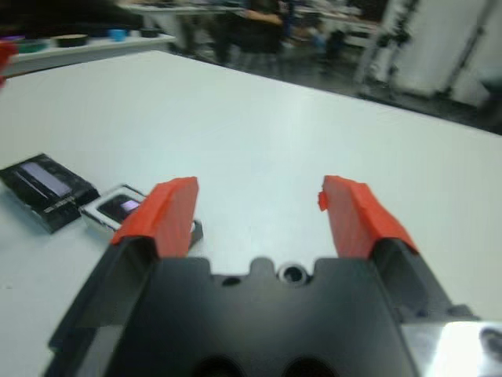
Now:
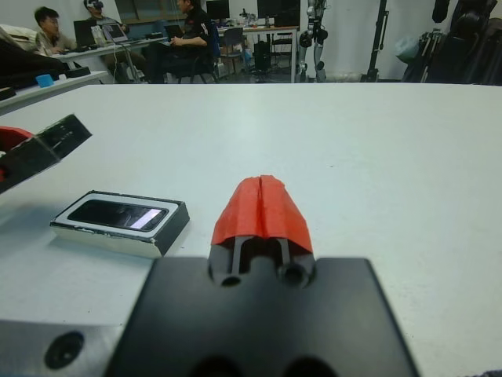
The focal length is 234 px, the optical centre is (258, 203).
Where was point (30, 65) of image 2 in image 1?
[107, 16]
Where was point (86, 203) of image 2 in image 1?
[117, 197]
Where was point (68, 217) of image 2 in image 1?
[98, 209]
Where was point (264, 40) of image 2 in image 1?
[341, 29]
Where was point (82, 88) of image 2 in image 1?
[149, 52]
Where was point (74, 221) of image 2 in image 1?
[101, 215]
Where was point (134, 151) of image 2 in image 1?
[175, 142]
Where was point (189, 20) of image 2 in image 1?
out of view
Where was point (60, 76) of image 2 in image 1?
[133, 32]
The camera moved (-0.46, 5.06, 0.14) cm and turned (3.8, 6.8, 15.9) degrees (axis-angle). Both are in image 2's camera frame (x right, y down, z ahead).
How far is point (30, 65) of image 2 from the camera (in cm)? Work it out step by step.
Match in image 1: (107, 16)
Lens distortion: too large to triangulate
Depth by eye ≈ 86.5 cm
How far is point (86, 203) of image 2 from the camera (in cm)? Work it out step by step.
Match in image 1: (117, 197)
Lens distortion: small
Corrected for the turn = (117, 197) rotated by (-3.8, -6.8, -15.9) degrees = (82, 259)
Disparity in y = 259 - 203 = 56 px
Pixels from centre = 259 - 203 = 56 px
Depth = (focal length × move down - pixels from centre × move ahead) / disparity = (234 × 5.06 - 56 × 0.14) / 56 = (1184.04 - 7.84) / 56 = 1176.2 / 56 = 21.0 cm
